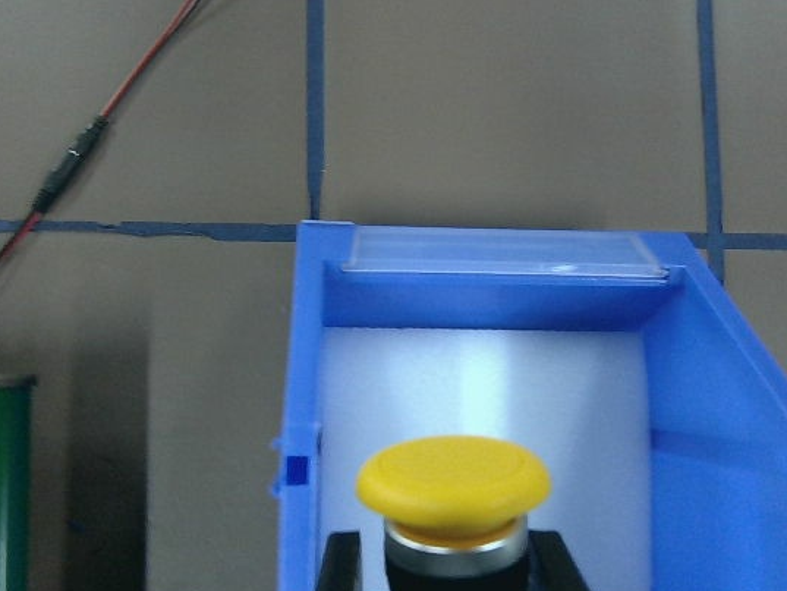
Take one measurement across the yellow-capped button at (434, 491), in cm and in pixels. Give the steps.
Actual size ≈ 3.9 cm
Edge pixels: (363, 500), (549, 477)
Apparent size = √((549 − 363)² + (500 − 477)²) = 187 px
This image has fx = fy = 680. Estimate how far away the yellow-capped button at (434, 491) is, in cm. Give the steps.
Depth = focal length × actual size ÷ apparent size = 680 × 3.9 ÷ 187 = 14.2 cm
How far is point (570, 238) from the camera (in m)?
0.348
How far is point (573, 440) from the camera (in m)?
0.359
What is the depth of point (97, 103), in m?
0.374
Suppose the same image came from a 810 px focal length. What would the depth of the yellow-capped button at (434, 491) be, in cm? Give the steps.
Depth = focal length × actual size ÷ apparent size = 810 × 3.9 ÷ 187 = 16.9 cm
